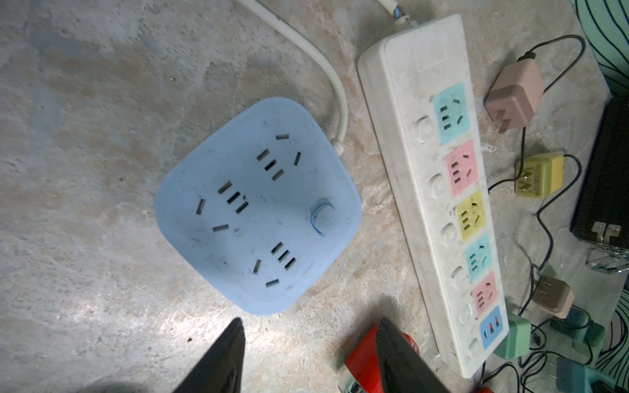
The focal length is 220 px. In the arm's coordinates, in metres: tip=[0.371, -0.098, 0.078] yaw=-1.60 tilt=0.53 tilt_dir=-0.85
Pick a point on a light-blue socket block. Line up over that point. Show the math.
Light-blue socket block: at (258, 204)
Going straight down, the gripper lands at: (285, 286)
Error right in the picture: about -0.014 m
Error up in the picture: about 0.046 m
Picture right, in the arm's axes = (cos(yaw), sin(yaw)) = (cos(-1.60), sin(-1.60)) = (-0.029, -1.000)
Picture up, in the arm's axes = (-sin(yaw), cos(yaw)) = (1.000, -0.029)
Move = error right * picture right + error up * picture up = -0.014 * (-0.029, -1.000) + 0.046 * (1.000, -0.029) = (0.046, 0.013) m
Target = tip + move = (0.371, -0.098) + (0.046, 0.013) = (0.417, -0.085) m
Length of the move = sqrt(0.046^2 + 0.013^2) = 0.048 m
Lined up already (within 0.02 m)? 0.048 >= 0.02, so no
